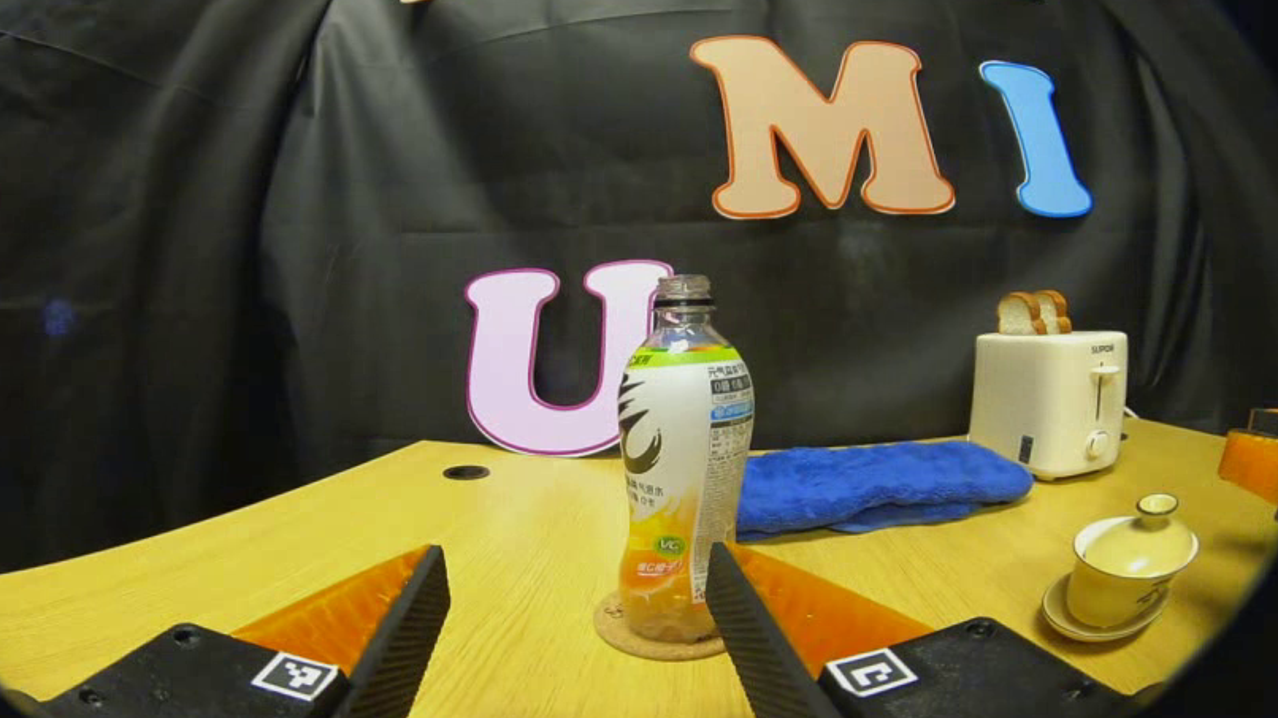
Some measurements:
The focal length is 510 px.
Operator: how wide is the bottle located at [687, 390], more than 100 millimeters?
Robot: No.
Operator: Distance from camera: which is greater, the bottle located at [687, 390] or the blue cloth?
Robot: blue cloth
